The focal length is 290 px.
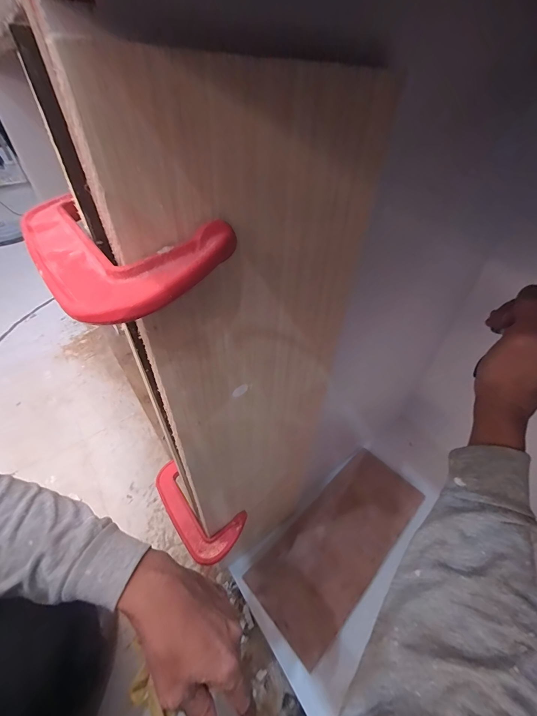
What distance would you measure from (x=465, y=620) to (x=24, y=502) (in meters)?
0.378

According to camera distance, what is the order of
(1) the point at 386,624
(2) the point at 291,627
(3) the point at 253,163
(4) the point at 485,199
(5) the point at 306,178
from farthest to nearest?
(2) the point at 291,627 > (4) the point at 485,199 > (1) the point at 386,624 > (5) the point at 306,178 > (3) the point at 253,163

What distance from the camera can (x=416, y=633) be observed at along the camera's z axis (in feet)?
0.668

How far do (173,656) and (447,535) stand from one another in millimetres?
253

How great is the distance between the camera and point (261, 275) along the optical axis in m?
0.202

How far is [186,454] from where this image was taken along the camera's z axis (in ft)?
0.904

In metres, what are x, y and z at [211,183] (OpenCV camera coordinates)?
(-0.029, -0.088, 0.147)

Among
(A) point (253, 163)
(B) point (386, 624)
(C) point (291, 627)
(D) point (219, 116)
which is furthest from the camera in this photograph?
(C) point (291, 627)

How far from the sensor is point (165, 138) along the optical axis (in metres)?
0.125

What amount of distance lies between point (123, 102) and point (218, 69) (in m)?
0.045

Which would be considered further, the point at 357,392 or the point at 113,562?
the point at 357,392

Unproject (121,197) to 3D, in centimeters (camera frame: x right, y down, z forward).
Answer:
(-6.4, -7.0, 12.7)

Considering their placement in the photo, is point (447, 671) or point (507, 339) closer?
point (447, 671)

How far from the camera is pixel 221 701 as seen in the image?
51.9 centimetres

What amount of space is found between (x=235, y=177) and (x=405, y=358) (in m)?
0.524

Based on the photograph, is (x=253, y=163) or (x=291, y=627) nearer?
(x=253, y=163)

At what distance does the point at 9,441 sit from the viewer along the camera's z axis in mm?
877

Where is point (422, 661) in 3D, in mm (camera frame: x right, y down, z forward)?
(100, 198, 191)

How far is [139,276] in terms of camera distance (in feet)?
0.473

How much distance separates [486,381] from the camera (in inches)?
10.76

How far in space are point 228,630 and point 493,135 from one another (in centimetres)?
63.4

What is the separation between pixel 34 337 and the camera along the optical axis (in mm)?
1224

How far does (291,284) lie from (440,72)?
0.317 metres
